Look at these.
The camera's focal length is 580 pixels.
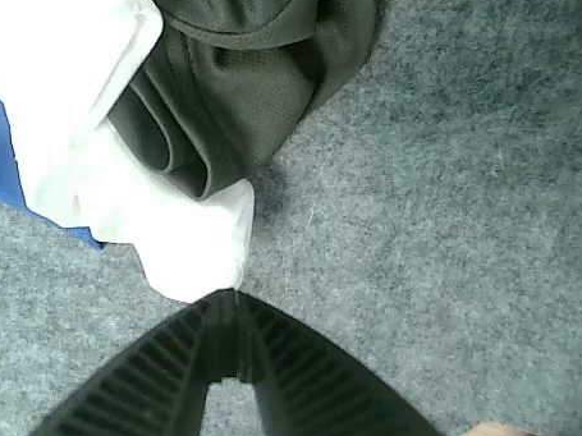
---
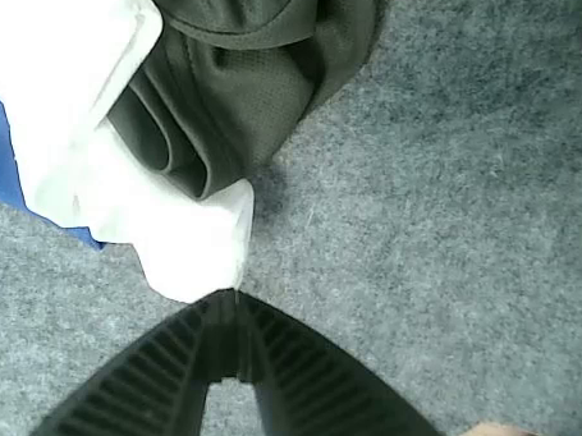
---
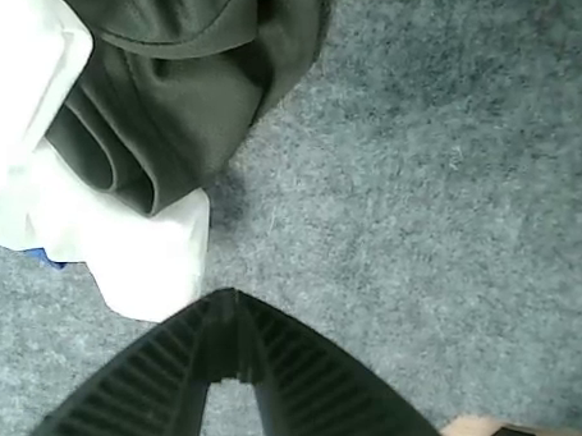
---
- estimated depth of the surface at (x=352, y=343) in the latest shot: 22.3 centimeters
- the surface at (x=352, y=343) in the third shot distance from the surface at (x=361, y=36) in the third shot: 11.3 centimeters
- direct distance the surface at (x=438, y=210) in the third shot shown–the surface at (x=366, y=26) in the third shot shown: 6.8 centimeters
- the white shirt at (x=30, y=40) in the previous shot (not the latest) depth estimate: 15.7 centimeters
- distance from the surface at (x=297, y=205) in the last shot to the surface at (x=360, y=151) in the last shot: 2.9 centimeters
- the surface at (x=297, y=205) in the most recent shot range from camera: 20.8 centimeters
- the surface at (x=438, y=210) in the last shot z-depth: 20.5 centimeters
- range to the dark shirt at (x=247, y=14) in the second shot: 16.5 centimeters
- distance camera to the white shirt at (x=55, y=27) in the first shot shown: 15.2 centimeters
